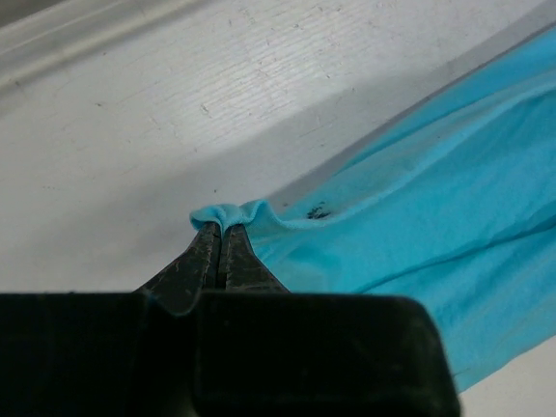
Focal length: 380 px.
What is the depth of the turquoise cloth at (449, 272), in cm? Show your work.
Physical size ≈ 18.2 cm
Edges: (380, 138), (498, 368)
Size in the image = √((498 - 380)² + (368 - 138)²) = 259 px
Distance = focal length · physical size / size in the image = 380 · 18.2 / 259 = 26.7 cm
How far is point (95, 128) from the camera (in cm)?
23.5
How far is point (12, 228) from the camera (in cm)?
23.6
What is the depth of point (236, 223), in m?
0.142
